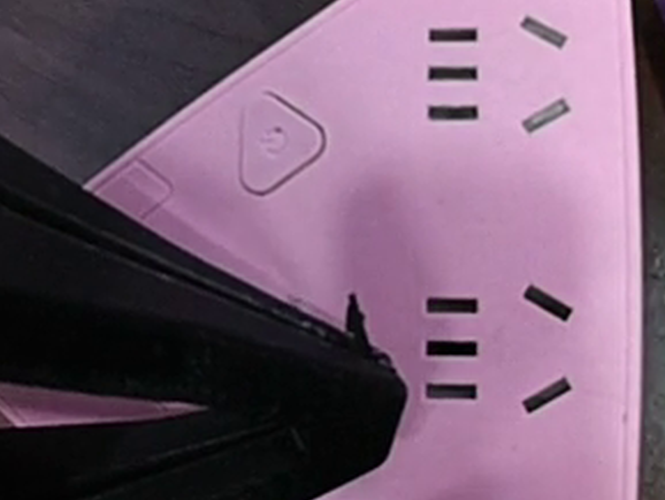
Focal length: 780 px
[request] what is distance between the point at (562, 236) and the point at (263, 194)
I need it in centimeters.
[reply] I get 4.5 centimeters.
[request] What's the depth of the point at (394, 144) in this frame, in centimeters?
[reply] Its depth is about 11.6 centimeters.
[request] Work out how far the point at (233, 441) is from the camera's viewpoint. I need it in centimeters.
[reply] That's 10.2 centimeters.
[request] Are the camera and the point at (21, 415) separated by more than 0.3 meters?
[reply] no
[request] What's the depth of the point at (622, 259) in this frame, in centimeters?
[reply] Maybe 10.8 centimeters.
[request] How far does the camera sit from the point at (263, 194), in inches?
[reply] Looks like 4.7 inches.
